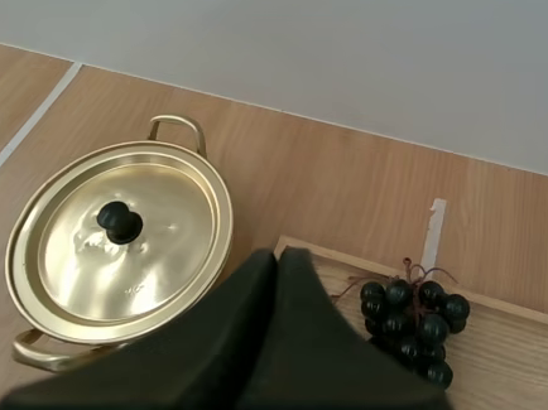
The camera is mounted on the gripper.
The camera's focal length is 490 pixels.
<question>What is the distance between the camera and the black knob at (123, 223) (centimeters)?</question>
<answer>35.9 centimeters</answer>
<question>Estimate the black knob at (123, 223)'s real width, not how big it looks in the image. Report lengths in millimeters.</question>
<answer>23 millimeters</answer>
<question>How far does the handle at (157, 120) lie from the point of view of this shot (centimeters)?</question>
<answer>42.9 centimeters</answer>
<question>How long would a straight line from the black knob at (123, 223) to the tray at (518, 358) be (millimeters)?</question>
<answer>321 millimeters</answer>
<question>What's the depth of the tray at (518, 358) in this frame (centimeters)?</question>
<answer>38.2 centimeters</answer>
